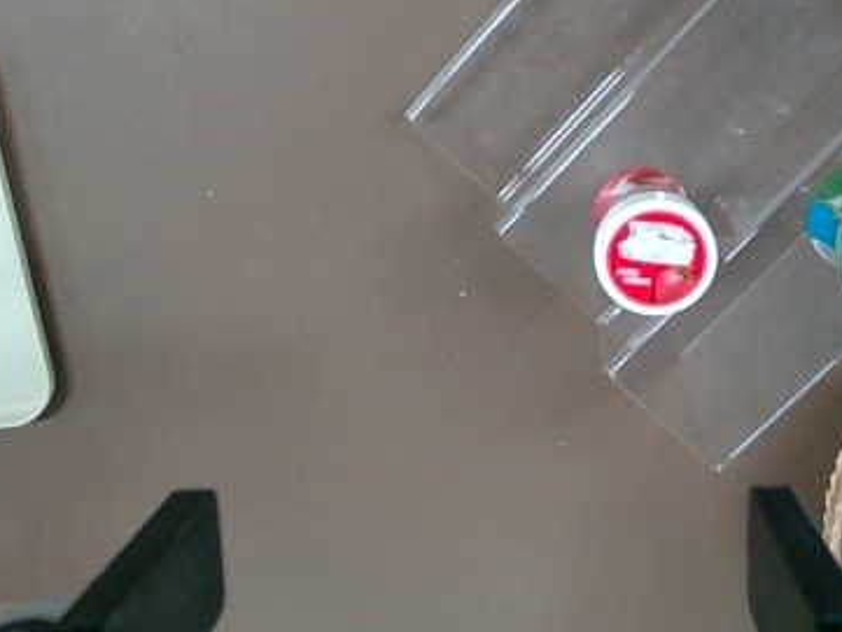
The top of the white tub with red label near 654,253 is 17.3 cm above the table.
